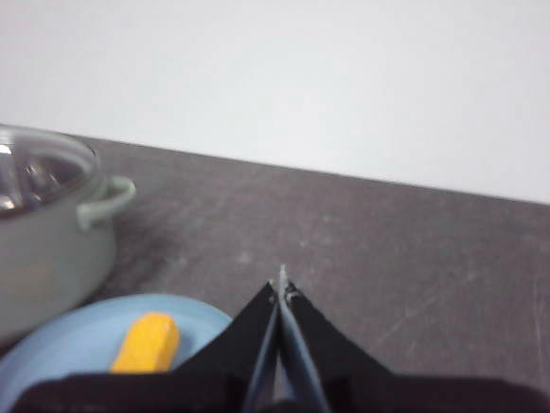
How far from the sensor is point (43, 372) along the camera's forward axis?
35.0 centimetres

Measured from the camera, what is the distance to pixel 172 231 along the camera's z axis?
1.916ft

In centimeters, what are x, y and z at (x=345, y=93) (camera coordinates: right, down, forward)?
(12.4, -19.8, 74.7)

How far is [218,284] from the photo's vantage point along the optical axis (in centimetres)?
48.3

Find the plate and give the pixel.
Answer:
[56, 353]

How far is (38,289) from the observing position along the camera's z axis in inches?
14.05

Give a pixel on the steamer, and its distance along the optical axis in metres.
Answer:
[27, 240], 0.340 metres

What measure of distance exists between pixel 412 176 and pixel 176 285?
0.493 m

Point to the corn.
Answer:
[147,343]

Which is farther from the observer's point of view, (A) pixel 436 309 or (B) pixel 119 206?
(A) pixel 436 309

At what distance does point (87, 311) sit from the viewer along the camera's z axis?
39.4 centimetres

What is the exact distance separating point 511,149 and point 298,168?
1.214 ft

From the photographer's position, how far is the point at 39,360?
1.162 feet

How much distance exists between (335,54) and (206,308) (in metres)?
0.503

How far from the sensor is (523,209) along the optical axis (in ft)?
2.330

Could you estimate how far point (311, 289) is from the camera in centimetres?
48.4

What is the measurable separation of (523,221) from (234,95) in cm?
53.8

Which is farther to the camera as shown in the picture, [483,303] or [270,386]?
[483,303]

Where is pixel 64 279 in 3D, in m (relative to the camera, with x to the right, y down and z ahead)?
(-0.183, 0.064, 0.376)

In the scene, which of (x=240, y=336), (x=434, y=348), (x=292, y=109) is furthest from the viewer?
(x=292, y=109)
